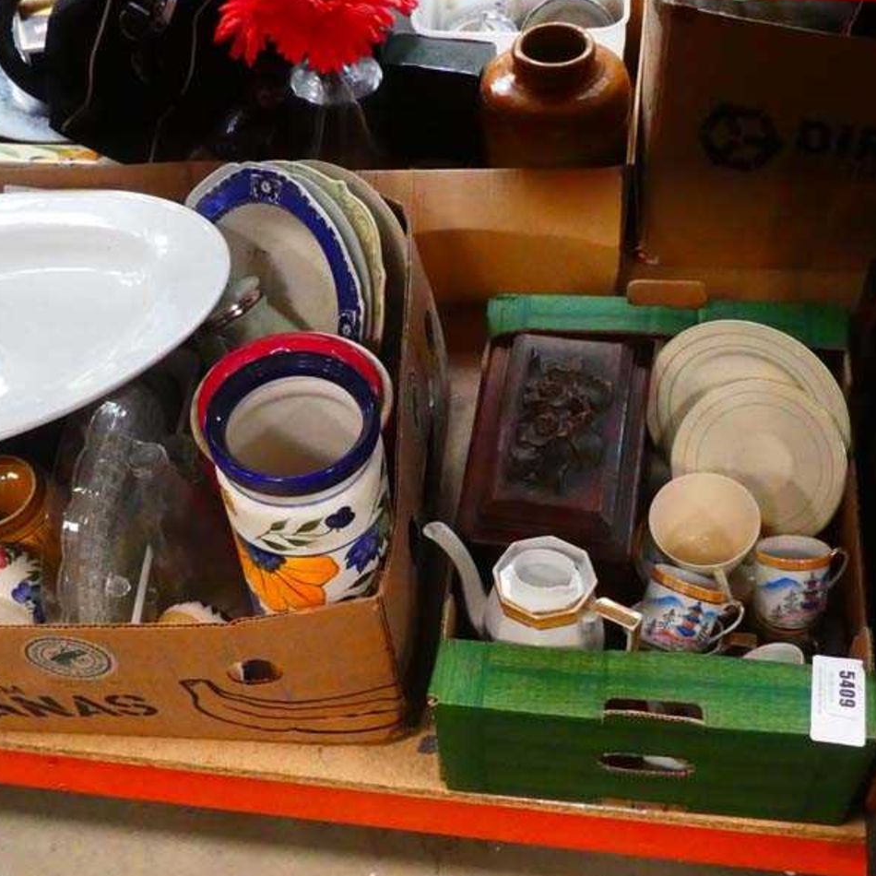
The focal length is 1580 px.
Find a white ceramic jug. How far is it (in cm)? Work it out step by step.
Position in the image: (536, 593)
Opposite edges: (426, 538), (637, 635)
Size in the image = √((637 − 426)² + (635 − 538)²) = 232 px
True size ≈ 15.9 cm
Distance from the camera = focal length × true size / size in the image = 1580 × 15.9 / 232 = 108.3 cm
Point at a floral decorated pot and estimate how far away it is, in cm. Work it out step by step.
Position in the image: (302, 479)
Opposite edges: (283, 355), (320, 605)
Size in the image = √((320 − 283)² + (605 − 355)²) = 253 px
True size ≈ 17.1 cm
Distance from the camera = focal length × true size / size in the image = 1580 × 17.1 / 253 = 106.8 cm
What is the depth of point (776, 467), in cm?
119.0
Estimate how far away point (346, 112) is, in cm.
136.7
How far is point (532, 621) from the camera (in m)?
1.067
